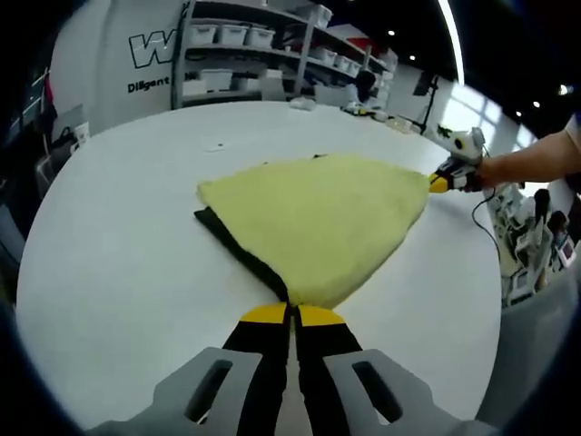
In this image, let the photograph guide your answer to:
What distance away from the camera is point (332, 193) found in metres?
0.255

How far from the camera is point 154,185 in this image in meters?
0.224

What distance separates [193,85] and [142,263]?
1997 mm

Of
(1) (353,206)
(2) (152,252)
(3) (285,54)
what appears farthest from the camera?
(3) (285,54)

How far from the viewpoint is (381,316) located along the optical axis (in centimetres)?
14.0

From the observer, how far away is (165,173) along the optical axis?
25.0cm

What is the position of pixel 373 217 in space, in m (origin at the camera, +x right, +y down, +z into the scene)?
(0.102, 0.001, 0.232)

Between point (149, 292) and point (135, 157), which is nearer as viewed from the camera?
point (149, 292)

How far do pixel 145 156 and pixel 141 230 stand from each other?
0.737ft

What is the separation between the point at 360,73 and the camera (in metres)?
1.604

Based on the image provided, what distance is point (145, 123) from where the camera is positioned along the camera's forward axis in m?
0.478

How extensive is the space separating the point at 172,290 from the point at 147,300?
2.6 centimetres

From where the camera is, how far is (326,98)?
1299 millimetres

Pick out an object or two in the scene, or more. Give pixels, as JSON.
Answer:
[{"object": "white table", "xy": [118, 300]}]

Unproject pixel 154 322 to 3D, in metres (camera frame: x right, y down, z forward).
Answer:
(-0.107, 0.081, 0.102)

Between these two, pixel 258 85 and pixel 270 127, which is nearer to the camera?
pixel 270 127

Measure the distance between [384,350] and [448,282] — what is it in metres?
0.137

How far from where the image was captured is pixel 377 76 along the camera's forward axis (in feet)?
10.321
